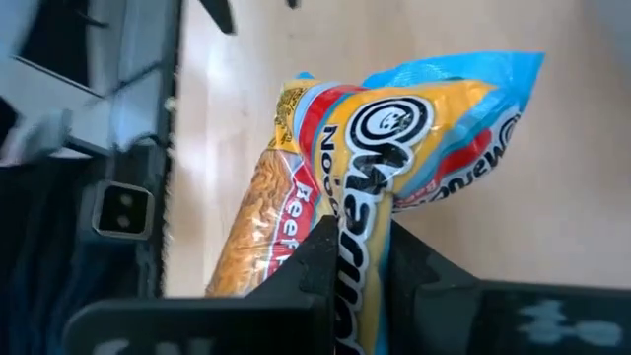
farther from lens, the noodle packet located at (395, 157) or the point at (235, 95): the point at (235, 95)
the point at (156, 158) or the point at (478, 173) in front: the point at (478, 173)
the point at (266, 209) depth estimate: 13.2 cm
